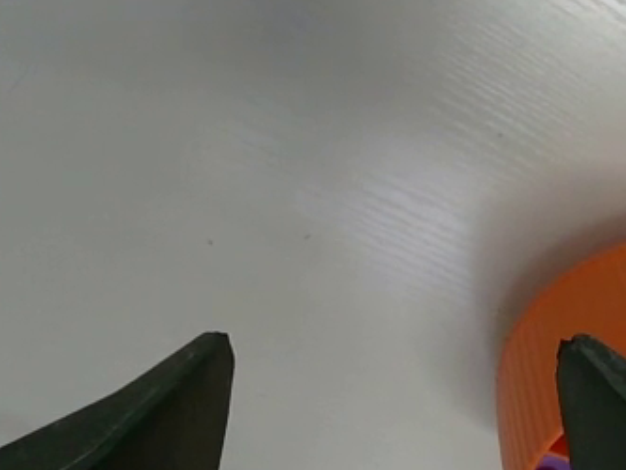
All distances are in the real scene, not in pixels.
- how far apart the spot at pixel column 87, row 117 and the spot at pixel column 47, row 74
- About 21 millimeters.
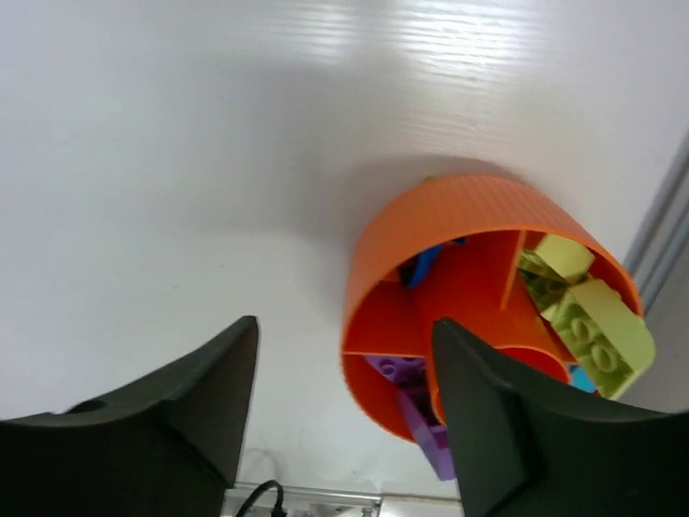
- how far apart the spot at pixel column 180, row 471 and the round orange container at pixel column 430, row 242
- About 129 millimeters.
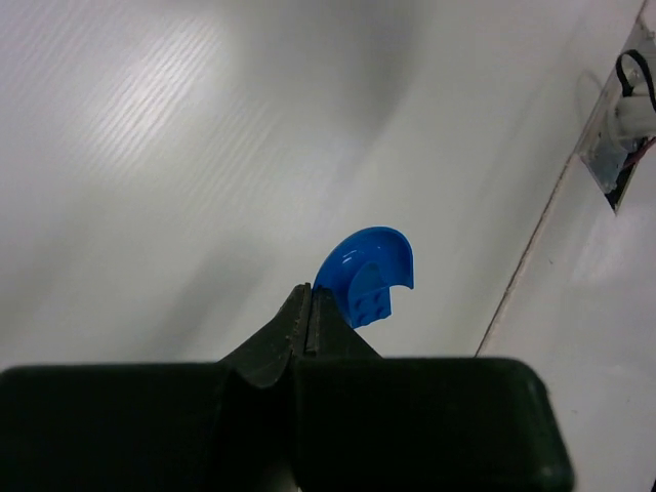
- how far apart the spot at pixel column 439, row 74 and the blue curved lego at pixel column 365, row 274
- About 259 millimeters.
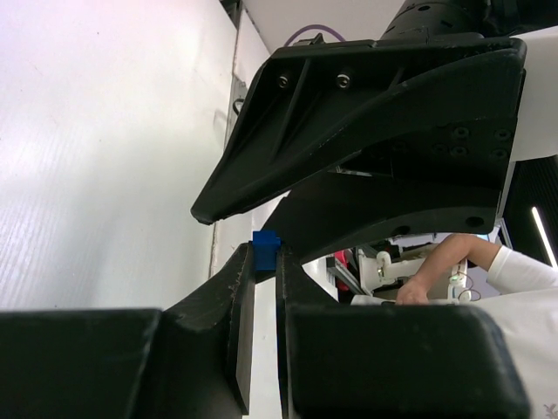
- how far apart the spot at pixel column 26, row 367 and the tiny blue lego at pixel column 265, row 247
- About 113 millimeters.
